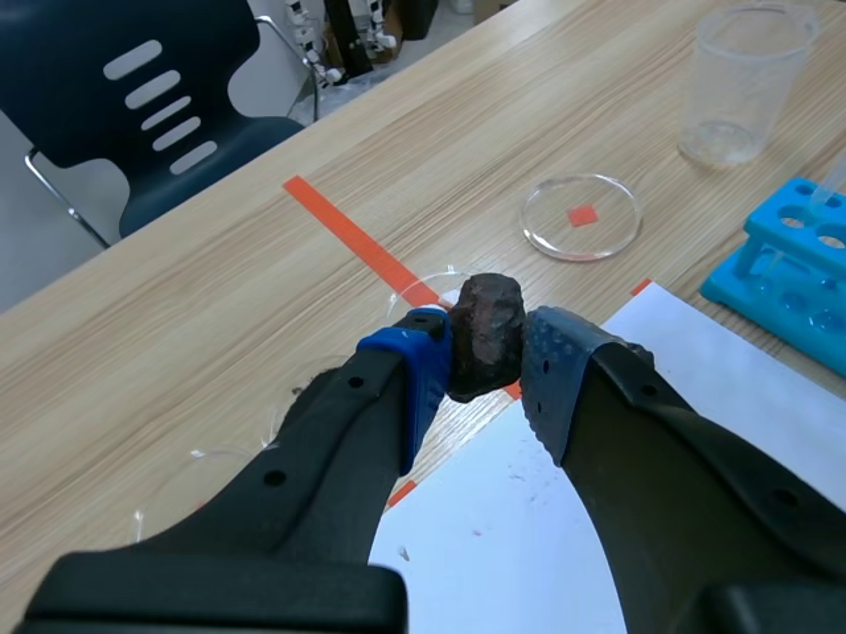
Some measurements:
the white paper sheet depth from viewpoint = 28cm
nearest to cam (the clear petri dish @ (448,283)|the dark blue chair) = the clear petri dish
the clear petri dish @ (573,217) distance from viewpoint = 39cm
